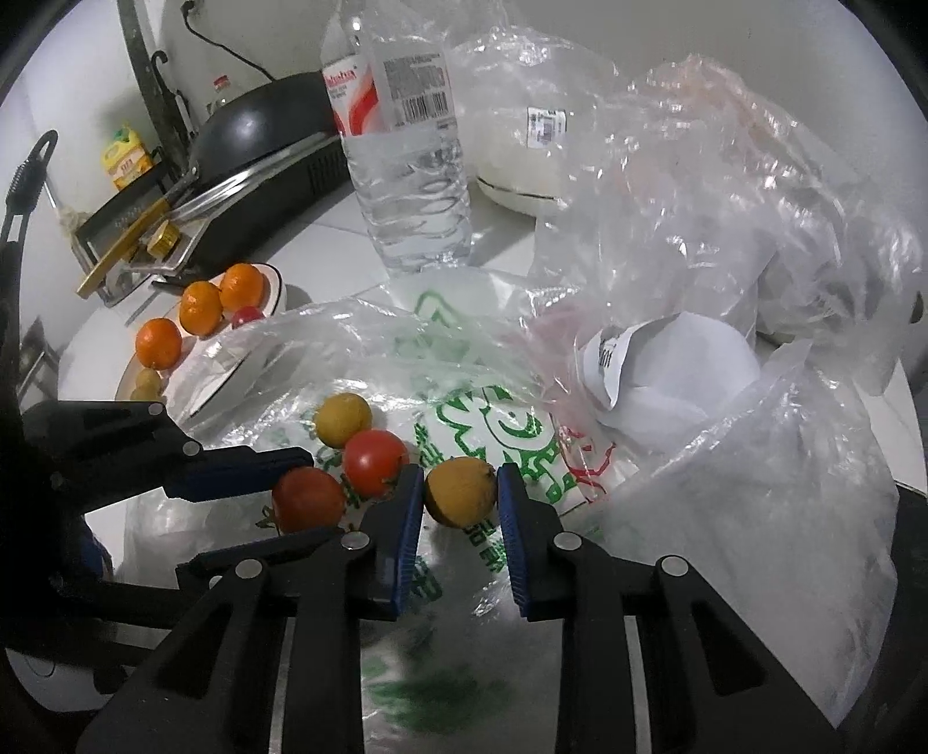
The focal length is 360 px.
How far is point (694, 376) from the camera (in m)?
0.101
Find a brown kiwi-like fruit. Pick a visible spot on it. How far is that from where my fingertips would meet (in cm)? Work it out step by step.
Where the fingertips would meet: pixel (461, 477), depth ≈ 12.9 cm
Brown kiwi-like fruit: pixel (459, 485), depth ≈ 11.1 cm
Forward = object depth - fingertip depth = 11.1 - 12.9 = -1.8 cm
Right of the fingertips ≈ -0.1 cm
Down from the fingertips ≈ -0.2 cm
Straight-line distance = √(forward² + right² + down²) = √((-1.8)² + (-0.1)² + (-0.2)²) = 1.8 cm
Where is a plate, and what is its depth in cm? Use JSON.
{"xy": [275, 294], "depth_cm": 20.9}
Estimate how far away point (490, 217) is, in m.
0.280
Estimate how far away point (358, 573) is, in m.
0.070
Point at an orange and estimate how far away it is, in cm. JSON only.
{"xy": [159, 339], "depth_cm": 20.7}
